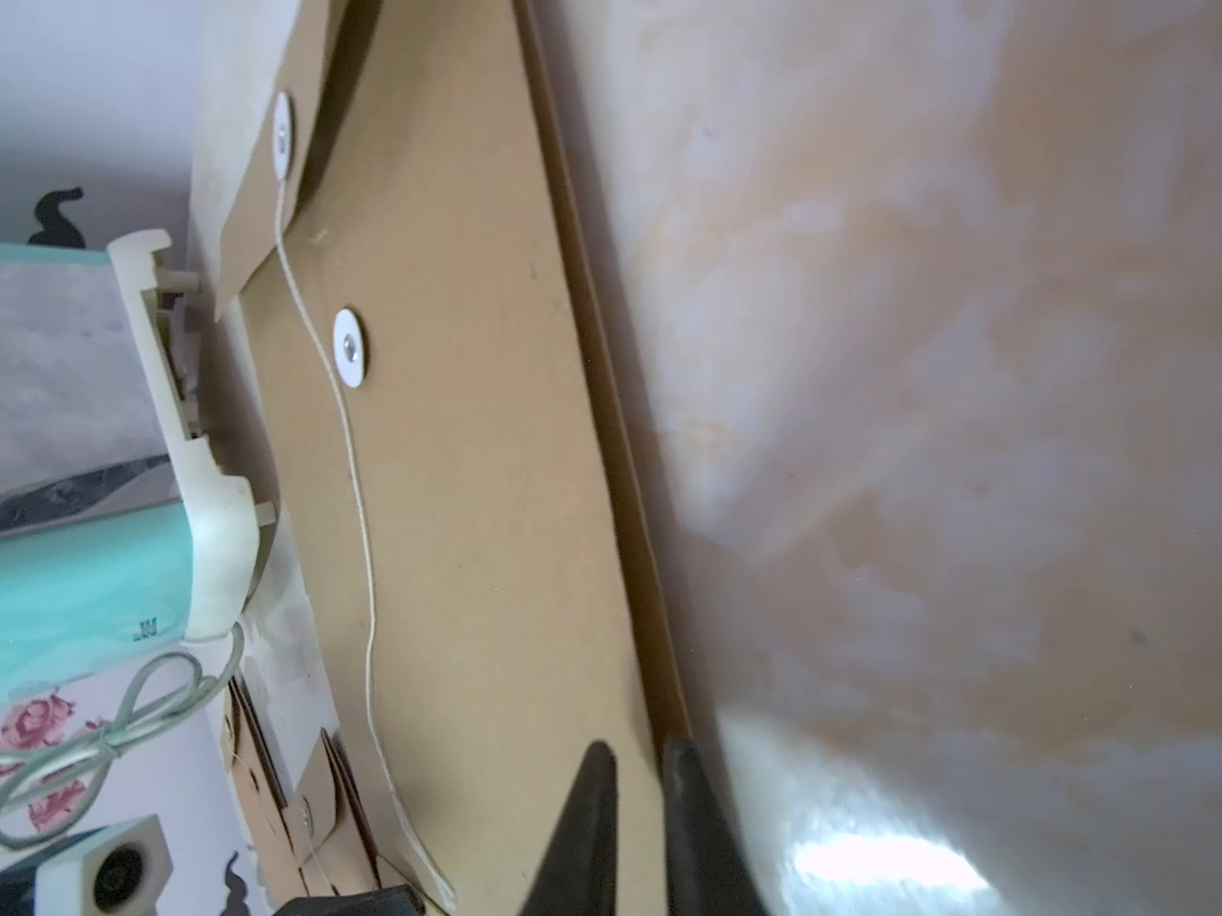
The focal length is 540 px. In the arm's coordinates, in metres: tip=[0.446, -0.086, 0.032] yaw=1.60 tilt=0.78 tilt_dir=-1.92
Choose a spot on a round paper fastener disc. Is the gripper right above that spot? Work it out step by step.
Round paper fastener disc: at (347, 328)
Spot straight below the gripper: (683, 733)
Error right in the image ≈ -0.131 m
Error up in the image ≈ 0.072 m
Image right, in the arm's axes = (cos(yaw), sin(yaw)) = (cos(1.60), sin(1.60)) = (-0.029, 1.000)
Image up, in the arm's axes = (-sin(yaw), cos(yaw)) = (-1.000, -0.029)
Move = error right · image right + error up · image up = -0.131 · (-0.029, 1.000) + 0.072 · (-1.000, -0.029) = (-0.068, -0.133) m
Target = tip + move = (0.446, -0.086) + (-0.068, -0.133) = (0.378, -0.219) m
Distance to move = √((-0.068)² + (-0.133)²) = 0.149 m
Lined up (within 0.02 m)? 0.149 ≥ 0.02, so no
